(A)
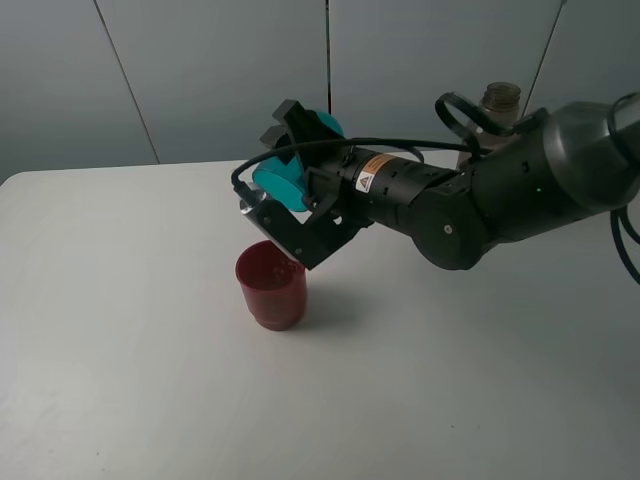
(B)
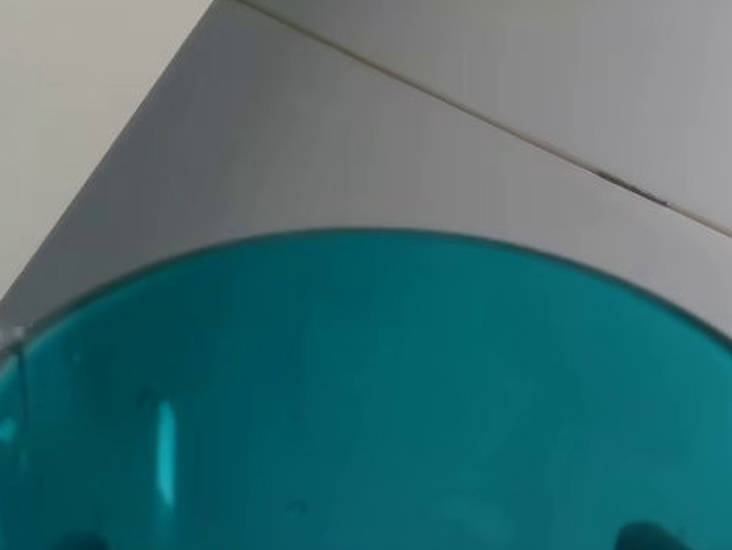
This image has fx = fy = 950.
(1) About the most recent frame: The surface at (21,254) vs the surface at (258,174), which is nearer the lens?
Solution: That would be the surface at (21,254).
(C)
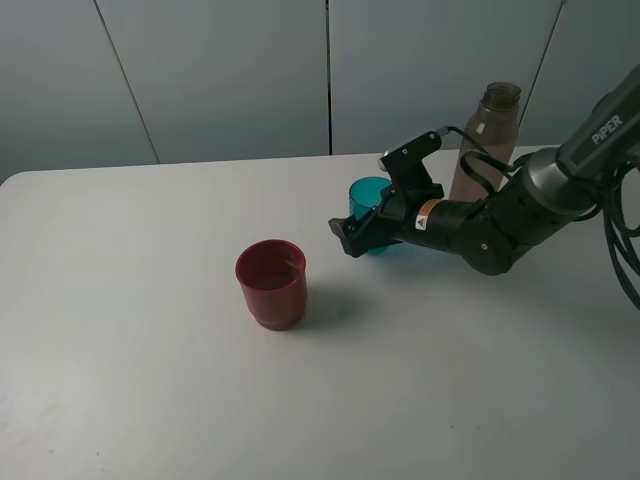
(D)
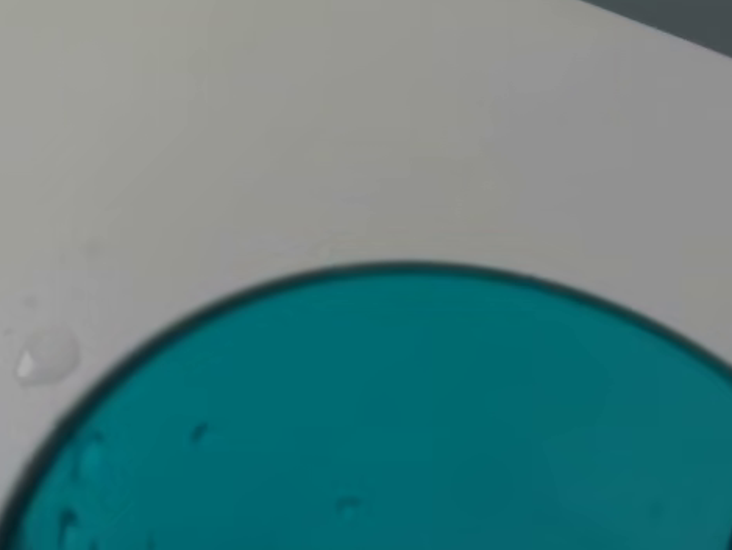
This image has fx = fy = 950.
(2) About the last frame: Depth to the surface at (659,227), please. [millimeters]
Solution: Around 215 mm.
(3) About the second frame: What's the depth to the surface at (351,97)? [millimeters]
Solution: Maybe 531 mm.
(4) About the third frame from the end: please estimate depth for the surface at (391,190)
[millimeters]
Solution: Estimated at 517 mm.
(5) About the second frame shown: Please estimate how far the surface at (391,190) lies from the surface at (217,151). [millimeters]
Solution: Around 97 mm.
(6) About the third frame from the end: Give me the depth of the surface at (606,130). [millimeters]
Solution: I'd say 529 mm.
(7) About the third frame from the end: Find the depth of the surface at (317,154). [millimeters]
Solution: 522 mm from the camera.
